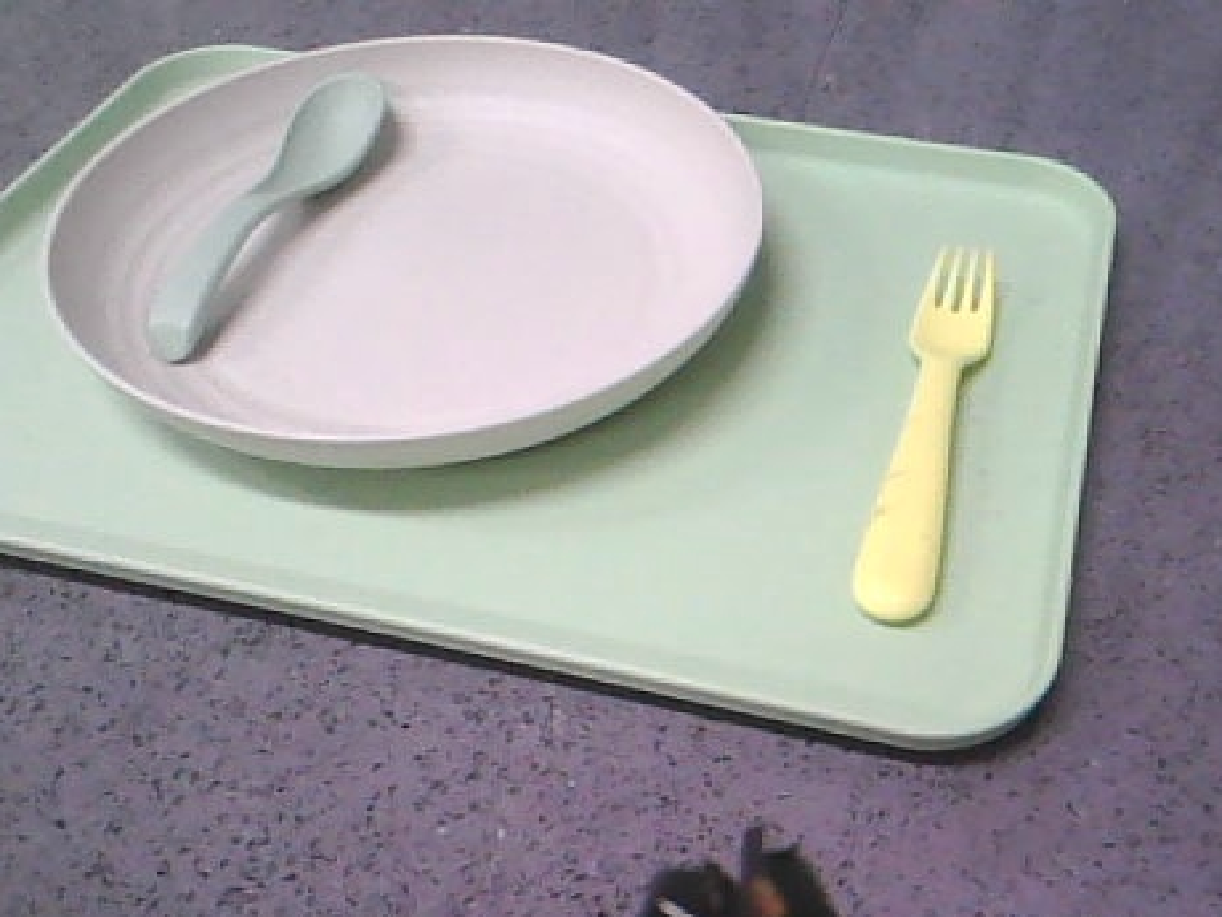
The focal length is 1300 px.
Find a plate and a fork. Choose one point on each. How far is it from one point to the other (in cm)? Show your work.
Plate: at (540, 240), depth ≈ 45.5 cm
Fork: at (899, 556), depth ≈ 35.1 cm
Gap across the image ≈ 15.8 cm
Depth gap = 45.5 − 35.1 = 10.4 cm
Total distance = √(gap across the image² + depth gap²) = √(15.8² + 10.4²) = 18.9 cm
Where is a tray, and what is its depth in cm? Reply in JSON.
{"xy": [662, 551], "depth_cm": 36.4}
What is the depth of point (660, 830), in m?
0.307
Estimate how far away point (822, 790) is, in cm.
31.4
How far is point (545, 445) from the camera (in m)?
0.391
